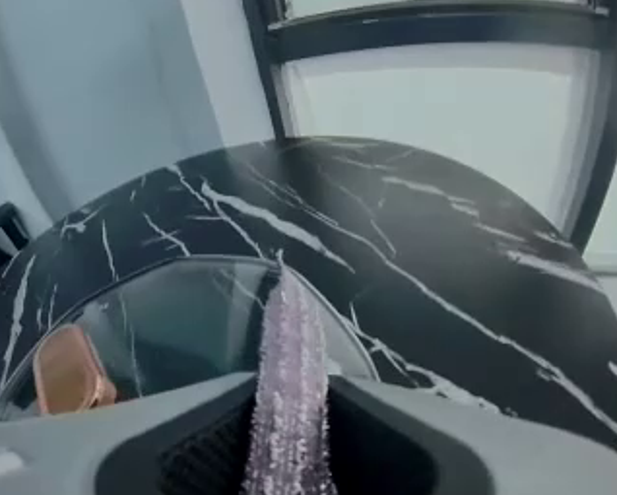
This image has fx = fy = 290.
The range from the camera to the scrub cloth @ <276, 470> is 75 mm.
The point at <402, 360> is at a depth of 168 mm.
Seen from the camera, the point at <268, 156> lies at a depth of 484 mm.
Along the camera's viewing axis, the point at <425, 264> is 224 mm out.
